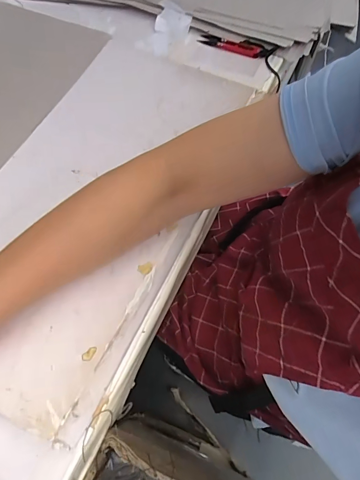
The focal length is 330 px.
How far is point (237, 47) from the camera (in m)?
0.53
